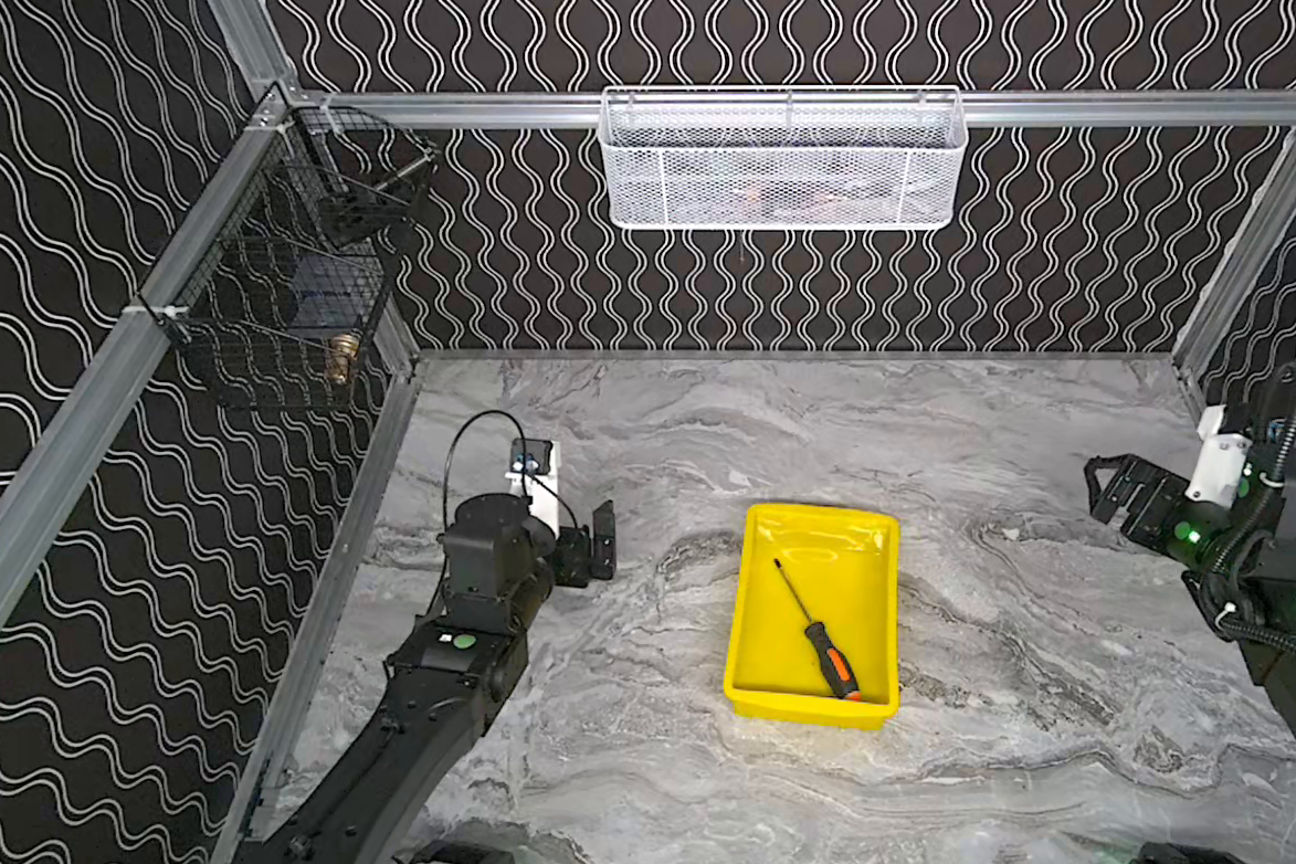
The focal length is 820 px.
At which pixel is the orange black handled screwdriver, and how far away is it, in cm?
(838, 667), 89.4 cm
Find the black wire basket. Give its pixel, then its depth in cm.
(288, 302), 93.8 cm
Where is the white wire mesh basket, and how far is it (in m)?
(779, 159), 0.617 m
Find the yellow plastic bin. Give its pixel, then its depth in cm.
(844, 567), 100.7 cm
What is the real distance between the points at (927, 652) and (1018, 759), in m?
0.144
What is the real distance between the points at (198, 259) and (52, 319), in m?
0.145
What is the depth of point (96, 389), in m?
0.660
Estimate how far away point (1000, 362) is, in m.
1.230
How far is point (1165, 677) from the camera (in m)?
0.916
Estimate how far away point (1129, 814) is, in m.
0.832
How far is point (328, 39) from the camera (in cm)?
90.8
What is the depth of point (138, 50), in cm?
73.8
